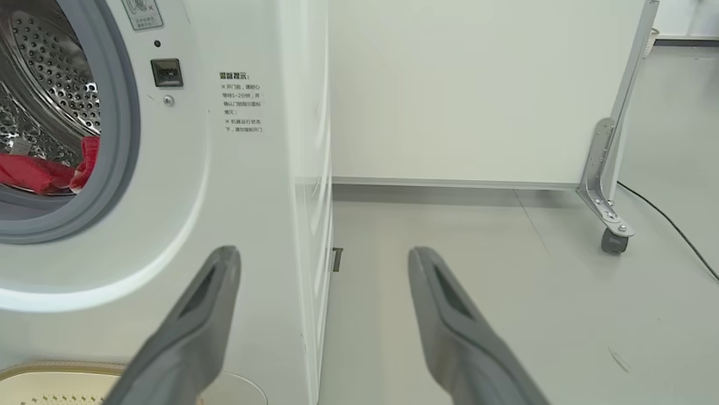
closer to camera: the spot at (516, 154) or the spot at (146, 249)?
Answer:
The spot at (146, 249)
Next, the distance between the spot at (146, 249) and the spot at (516, 154).
Answer:
32.9 in
Please tell me the depth of the spot at (492, 294) as seen from the camera.
Answer:
31.9 in
Please give distance of the spot at (197, 34) from the spot at (492, 294).
Answer:
27.0 in
Report the depth difference of the spot at (499, 36) with respect to the spot at (305, 378).
Answer:
17.1 in
How far apart are the spot at (710, 141) and the spot at (305, 378) in real space, point to point?
Answer:
63.5 in
